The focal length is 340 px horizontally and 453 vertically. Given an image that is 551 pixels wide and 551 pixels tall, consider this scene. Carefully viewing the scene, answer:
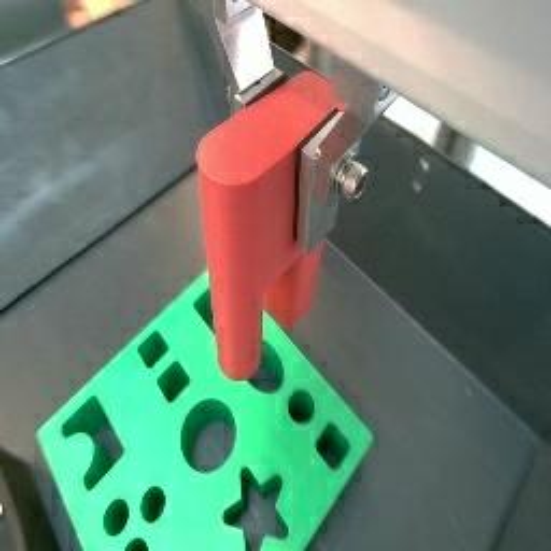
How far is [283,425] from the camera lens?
12.68 inches

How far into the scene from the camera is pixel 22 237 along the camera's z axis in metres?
0.46

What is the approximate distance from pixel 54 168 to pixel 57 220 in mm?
54

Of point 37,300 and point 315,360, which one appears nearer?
point 315,360

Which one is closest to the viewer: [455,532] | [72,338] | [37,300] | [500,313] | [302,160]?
[302,160]

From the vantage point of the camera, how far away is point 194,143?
1.893 feet

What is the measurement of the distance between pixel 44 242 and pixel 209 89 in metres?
0.31

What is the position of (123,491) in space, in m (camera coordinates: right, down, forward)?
(-0.130, 0.145, 0.296)

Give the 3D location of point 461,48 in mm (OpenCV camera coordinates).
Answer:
(36, -32, 62)

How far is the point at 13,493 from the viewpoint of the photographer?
0.30 m

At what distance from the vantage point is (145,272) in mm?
470

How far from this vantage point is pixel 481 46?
0.06 m

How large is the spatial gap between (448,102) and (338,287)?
0.39 m

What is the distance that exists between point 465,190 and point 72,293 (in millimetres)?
492

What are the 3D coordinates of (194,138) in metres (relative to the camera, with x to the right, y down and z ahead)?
(-0.128, -0.176, 0.577)

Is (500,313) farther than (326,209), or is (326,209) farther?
(500,313)

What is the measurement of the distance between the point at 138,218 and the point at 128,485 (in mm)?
310

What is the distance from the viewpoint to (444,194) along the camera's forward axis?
0.36m

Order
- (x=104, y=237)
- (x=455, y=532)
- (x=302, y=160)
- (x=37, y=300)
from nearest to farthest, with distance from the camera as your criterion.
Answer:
1. (x=302, y=160)
2. (x=455, y=532)
3. (x=37, y=300)
4. (x=104, y=237)

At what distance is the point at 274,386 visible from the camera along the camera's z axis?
387mm

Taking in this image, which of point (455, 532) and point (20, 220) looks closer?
point (455, 532)

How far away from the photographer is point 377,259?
0.45m

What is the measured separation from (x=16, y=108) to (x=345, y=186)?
1.608ft
